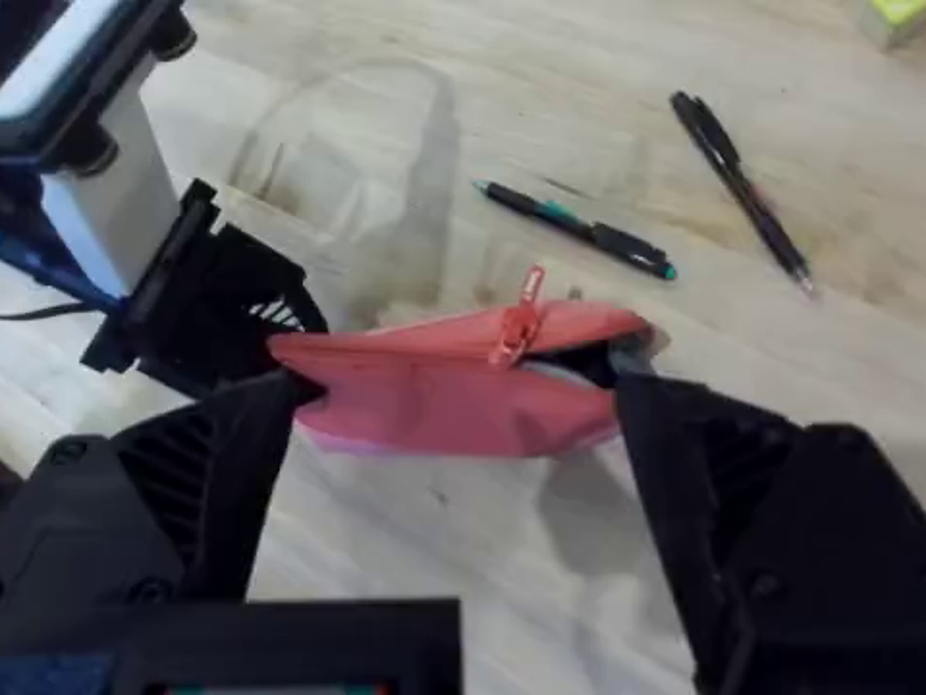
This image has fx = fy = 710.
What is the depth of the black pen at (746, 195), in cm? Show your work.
Physical span ≈ 14.1 cm
Endpoints: (682, 94), (811, 296)
Span in the image = √((811 − 682)² + (296 − 94)²) = 240 px
Depth = focal length × physical span / span in the image = 710 × 14.1 / 240 = 41.7 cm
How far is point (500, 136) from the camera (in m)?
0.470
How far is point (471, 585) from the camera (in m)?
0.433
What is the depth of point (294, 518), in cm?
48.3
